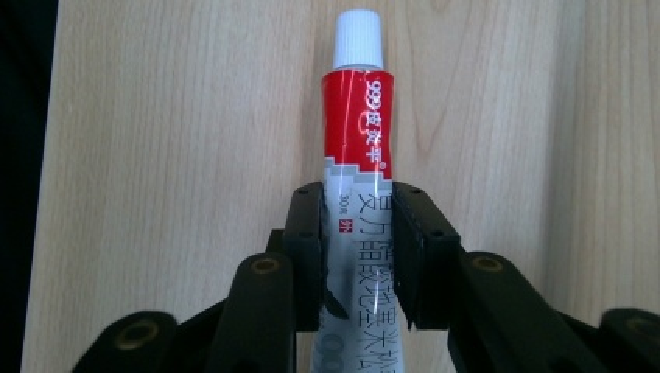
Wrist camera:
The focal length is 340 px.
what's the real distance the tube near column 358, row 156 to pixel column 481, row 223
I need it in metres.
0.059

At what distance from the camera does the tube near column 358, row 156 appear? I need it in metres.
0.076

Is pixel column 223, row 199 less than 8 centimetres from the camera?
No

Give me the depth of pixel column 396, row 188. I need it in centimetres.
8.1

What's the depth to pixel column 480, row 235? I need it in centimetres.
11.1

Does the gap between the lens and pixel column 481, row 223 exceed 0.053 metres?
Yes

